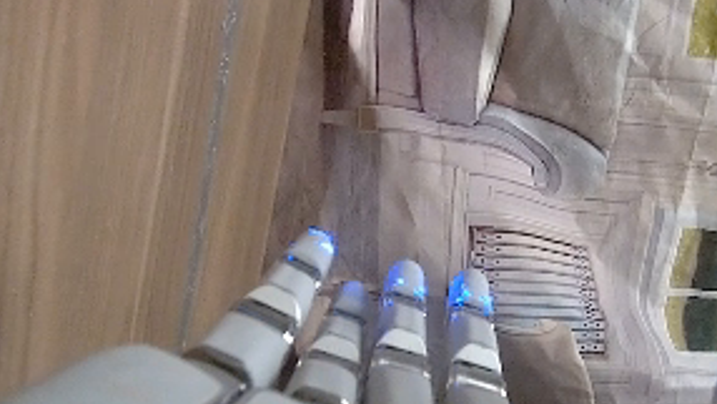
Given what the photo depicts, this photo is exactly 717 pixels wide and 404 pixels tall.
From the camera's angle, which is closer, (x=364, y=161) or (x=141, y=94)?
(x=141, y=94)

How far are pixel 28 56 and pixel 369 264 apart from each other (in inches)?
17.92

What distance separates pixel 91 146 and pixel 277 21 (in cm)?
31.4

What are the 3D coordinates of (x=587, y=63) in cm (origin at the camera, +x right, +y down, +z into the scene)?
(28.0, -15.3, 66.5)

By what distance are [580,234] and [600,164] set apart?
86 mm

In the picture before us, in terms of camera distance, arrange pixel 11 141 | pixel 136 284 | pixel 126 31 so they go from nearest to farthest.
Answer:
1. pixel 11 141
2. pixel 126 31
3. pixel 136 284

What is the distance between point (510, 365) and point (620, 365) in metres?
0.139

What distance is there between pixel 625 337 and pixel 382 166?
35.9cm

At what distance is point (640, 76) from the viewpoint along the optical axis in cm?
64.6

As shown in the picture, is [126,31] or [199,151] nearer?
[126,31]

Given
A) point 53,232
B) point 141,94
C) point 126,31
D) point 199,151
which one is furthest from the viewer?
point 199,151

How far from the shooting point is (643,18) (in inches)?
25.22

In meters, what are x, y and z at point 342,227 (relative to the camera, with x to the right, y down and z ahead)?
(-0.014, 0.030, 0.666)

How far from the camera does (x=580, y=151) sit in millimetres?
685

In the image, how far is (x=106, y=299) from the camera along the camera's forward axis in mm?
320

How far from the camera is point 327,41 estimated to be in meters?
0.674

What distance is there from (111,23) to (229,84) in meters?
0.178

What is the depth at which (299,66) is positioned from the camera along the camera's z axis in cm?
67.9

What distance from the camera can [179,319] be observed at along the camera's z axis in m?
0.435

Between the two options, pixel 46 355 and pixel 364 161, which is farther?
pixel 364 161

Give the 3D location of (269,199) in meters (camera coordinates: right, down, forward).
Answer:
(-0.095, 0.002, 0.670)

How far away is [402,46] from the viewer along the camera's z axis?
0.688 metres

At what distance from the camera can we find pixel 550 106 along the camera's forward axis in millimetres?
694
